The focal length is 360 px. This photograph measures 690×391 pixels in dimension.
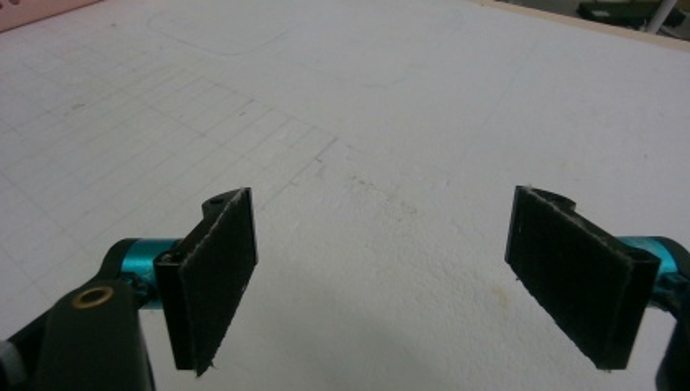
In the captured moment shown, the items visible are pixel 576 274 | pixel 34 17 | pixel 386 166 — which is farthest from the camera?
pixel 34 17

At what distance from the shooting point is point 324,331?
15.1cm

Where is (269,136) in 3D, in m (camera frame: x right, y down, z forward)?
(-0.050, -0.039, 0.236)

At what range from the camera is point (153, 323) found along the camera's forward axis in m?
0.152

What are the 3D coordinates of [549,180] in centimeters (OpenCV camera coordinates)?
(12.0, -0.9, 20.7)

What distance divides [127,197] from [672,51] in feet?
1.435

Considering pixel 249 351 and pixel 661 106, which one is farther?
pixel 661 106

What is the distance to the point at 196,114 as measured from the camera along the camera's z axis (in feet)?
0.829

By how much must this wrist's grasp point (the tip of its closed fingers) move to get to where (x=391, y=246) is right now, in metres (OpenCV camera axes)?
(0.015, 0.019, 0.066)

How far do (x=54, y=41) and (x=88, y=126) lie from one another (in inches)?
6.28

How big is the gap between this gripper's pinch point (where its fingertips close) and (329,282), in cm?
6.6

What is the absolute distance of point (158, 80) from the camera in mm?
284

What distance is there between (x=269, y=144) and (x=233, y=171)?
3.1 centimetres

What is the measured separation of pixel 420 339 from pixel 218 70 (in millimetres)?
257

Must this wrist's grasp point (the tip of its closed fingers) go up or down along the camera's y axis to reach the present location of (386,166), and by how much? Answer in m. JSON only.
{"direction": "up", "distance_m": 0.024}

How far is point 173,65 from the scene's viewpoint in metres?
0.299

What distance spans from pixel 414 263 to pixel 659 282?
108 mm

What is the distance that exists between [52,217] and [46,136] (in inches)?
3.28

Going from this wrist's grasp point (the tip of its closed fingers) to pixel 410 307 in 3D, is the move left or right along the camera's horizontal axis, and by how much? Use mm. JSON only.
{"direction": "right", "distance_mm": 21}

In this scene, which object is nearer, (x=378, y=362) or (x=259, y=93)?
(x=378, y=362)

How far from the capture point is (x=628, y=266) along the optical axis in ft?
0.207

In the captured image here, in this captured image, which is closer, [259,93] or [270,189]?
[270,189]

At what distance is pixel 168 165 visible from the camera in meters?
0.220

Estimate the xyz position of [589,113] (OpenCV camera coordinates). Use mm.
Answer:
(173, -58, 248)

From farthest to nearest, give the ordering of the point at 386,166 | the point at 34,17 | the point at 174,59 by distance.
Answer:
the point at 34,17
the point at 174,59
the point at 386,166

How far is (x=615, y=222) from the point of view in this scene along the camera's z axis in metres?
0.186

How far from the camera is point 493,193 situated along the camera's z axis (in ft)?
0.657
